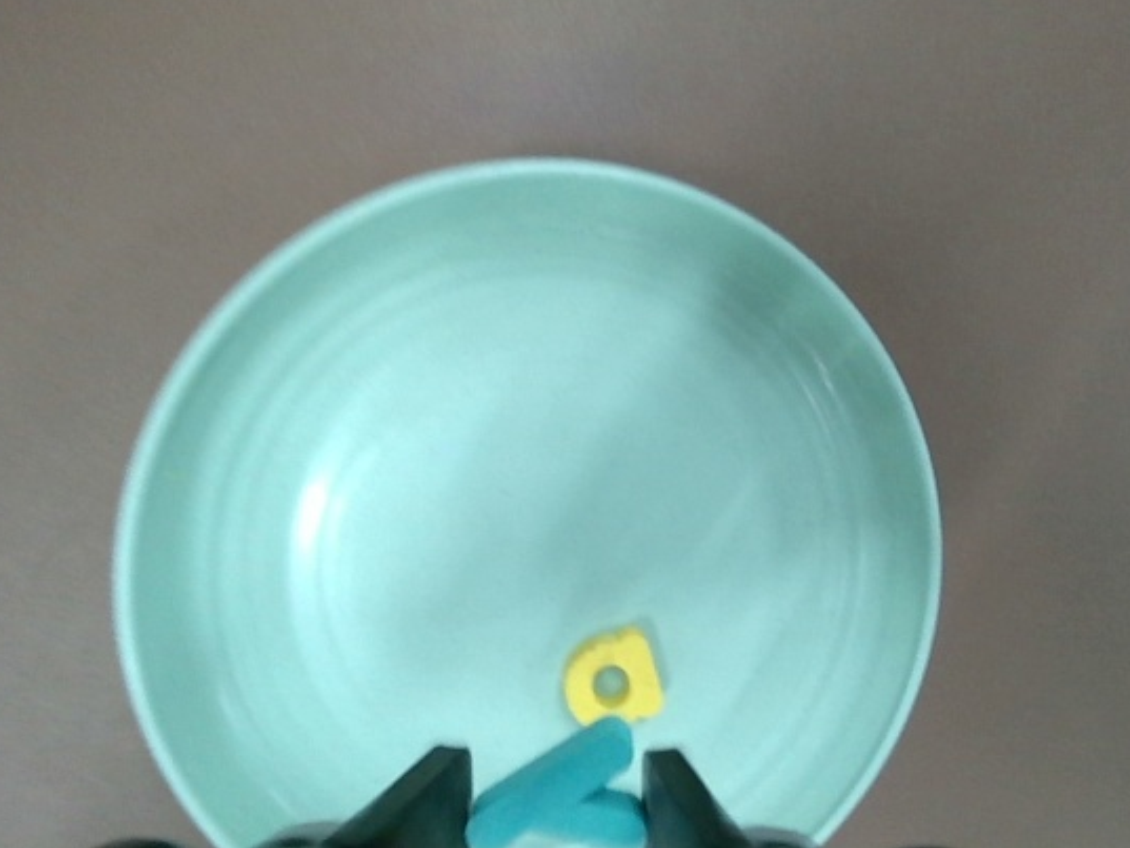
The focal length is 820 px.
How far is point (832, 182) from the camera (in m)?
0.223
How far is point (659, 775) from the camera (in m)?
0.141
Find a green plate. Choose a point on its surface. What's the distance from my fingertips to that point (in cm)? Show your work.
Where the fingertips would meet: pixel (561, 785), depth ≈ 16.4 cm
Green plate: pixel (251, 466), depth ≈ 19.1 cm
Forward = object depth - fingertip depth = 19.1 - 16.4 = 2.7 cm
Right of the fingertips ≈ -7.5 cm
Down from the fingertips ≈ -6.5 cm
Straight-line distance = √(forward² + right² + down²) = √(2.7² + (-7.5)² + (-6.5)²) = 10.3 cm
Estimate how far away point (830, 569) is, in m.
0.229
